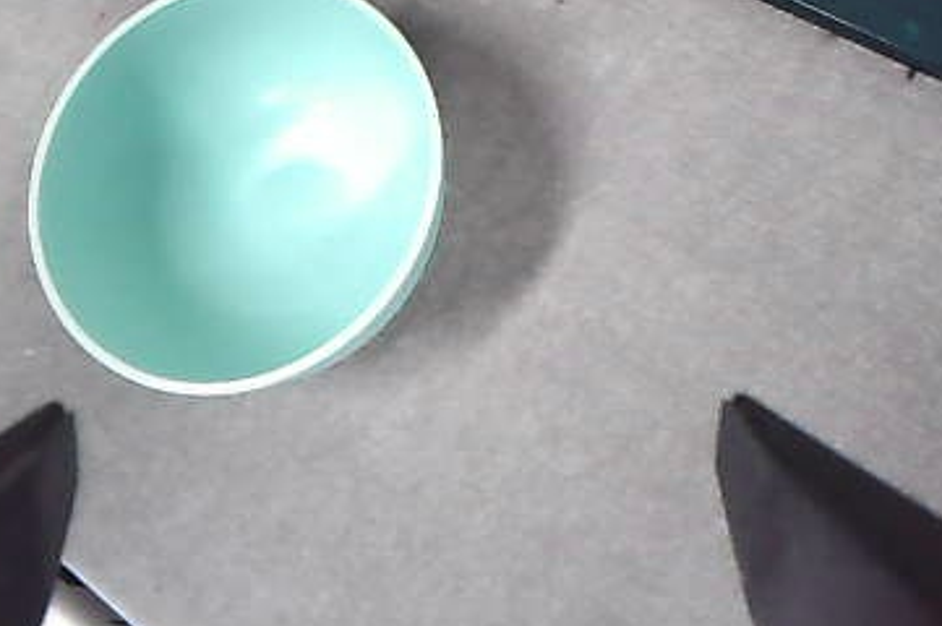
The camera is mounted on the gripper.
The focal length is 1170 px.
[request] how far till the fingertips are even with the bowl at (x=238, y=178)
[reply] 0.241 m
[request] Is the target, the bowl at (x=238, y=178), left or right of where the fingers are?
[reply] left
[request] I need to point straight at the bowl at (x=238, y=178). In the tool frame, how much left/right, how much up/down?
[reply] 0.051 m to the left, 0.070 m down
